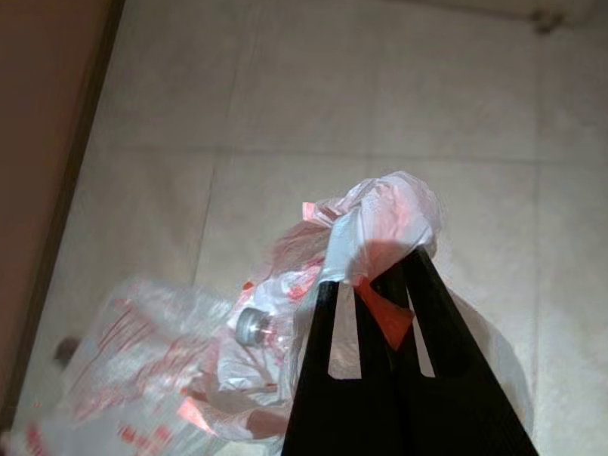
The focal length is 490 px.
Find the distance between the surface at (507, 16) and the camera. Answer: About 939 mm
From the camera, how far is the surface at (604, 8)? Answer: About 909 mm
Which one's nearer, the surface at (215, 16) or the surface at (499, 33)? Answer: The surface at (499, 33)
